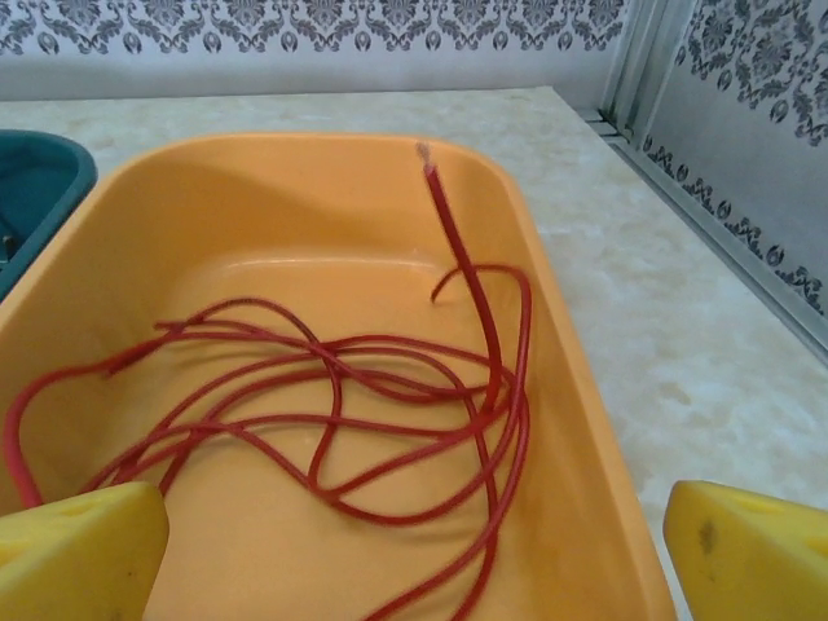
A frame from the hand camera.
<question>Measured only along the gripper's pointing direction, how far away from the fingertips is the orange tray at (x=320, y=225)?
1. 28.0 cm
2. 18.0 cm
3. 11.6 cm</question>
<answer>2</answer>
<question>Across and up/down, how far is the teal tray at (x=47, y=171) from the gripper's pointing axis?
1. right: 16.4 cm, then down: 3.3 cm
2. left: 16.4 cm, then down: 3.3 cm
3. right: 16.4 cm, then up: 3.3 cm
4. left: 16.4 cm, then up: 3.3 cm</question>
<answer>4</answer>
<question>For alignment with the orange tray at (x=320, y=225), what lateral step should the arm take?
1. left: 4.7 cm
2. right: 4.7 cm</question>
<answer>1</answer>
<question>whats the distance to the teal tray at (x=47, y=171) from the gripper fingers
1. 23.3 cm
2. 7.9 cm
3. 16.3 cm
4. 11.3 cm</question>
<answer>1</answer>
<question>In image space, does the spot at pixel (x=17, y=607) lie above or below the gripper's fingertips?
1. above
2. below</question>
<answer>2</answer>
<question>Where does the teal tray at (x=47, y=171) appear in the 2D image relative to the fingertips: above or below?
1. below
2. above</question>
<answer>2</answer>
